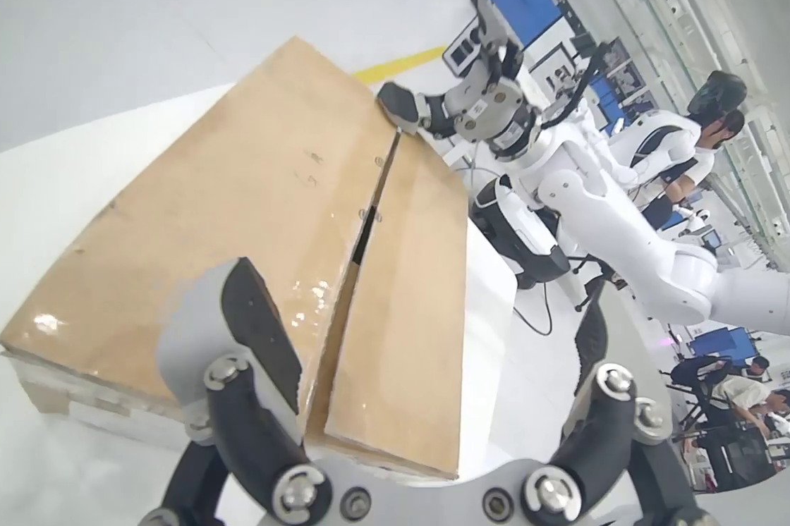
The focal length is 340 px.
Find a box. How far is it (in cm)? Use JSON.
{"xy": [295, 175], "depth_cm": 21.9}
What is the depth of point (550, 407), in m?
1.840
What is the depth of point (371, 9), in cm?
245.9
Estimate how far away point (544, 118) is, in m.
0.358
